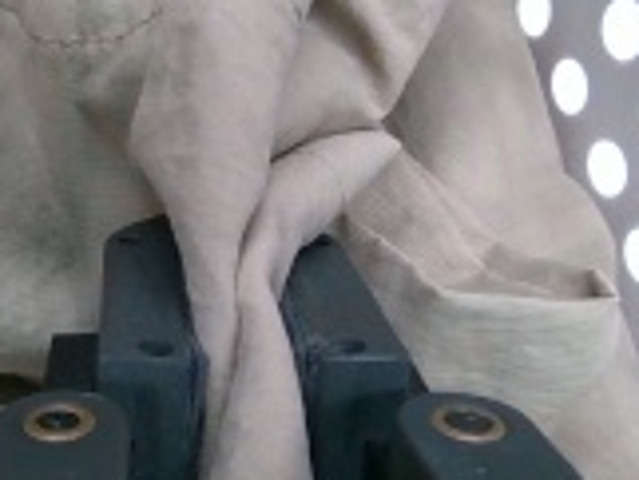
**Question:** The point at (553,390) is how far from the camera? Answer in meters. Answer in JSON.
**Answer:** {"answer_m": 0.115}

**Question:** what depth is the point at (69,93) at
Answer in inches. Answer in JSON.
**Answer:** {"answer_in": 3.8}

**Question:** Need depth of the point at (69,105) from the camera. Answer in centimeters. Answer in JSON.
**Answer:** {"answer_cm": 9.8}

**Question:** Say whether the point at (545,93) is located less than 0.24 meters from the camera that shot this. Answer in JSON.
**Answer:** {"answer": true}

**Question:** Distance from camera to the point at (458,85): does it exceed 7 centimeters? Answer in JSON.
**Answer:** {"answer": true}

